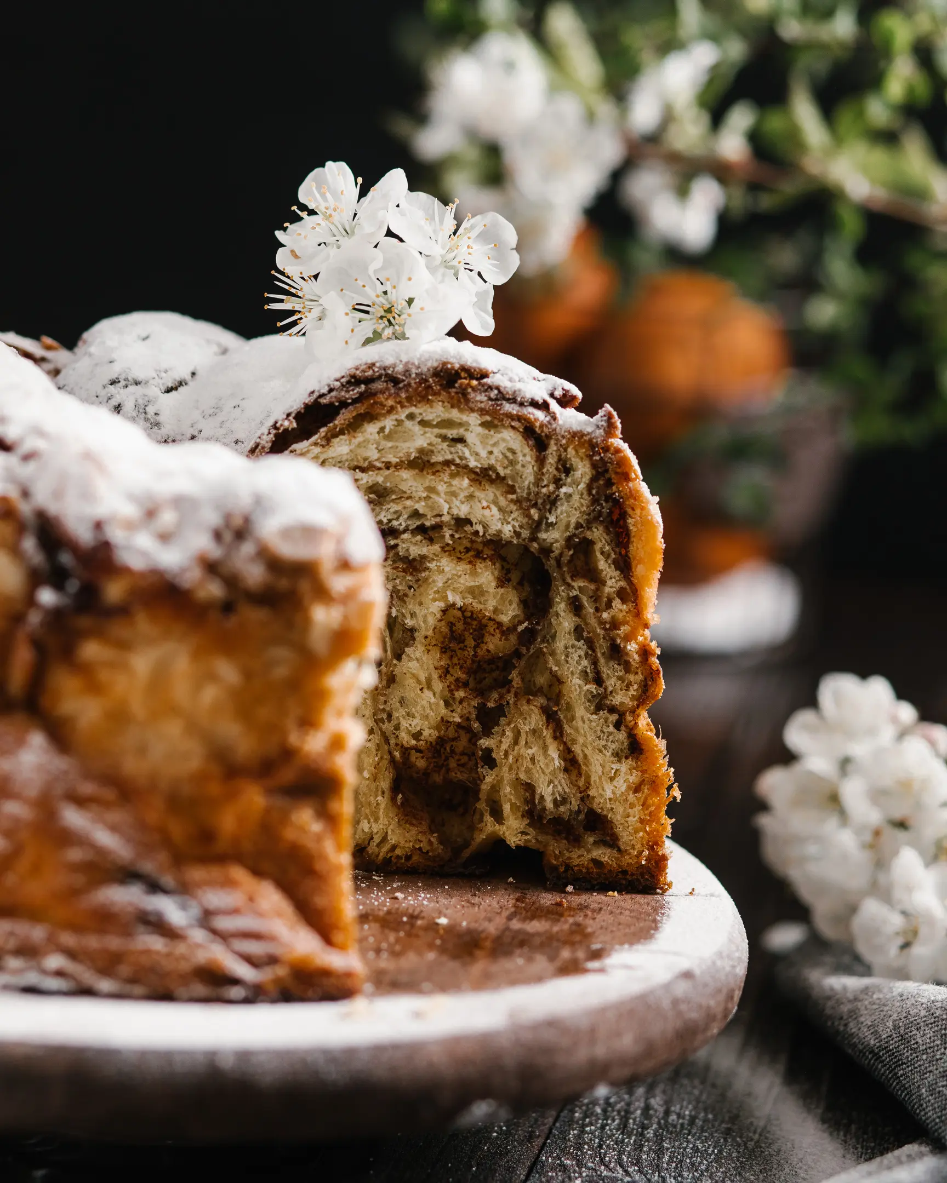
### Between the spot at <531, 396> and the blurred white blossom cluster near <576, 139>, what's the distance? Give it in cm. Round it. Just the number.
30

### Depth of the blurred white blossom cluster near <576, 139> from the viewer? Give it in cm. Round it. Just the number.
69

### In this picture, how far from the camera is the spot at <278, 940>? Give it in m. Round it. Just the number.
0.35

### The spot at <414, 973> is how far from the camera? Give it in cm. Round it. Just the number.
36

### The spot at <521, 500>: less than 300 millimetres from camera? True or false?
false

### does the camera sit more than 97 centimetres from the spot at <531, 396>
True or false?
false

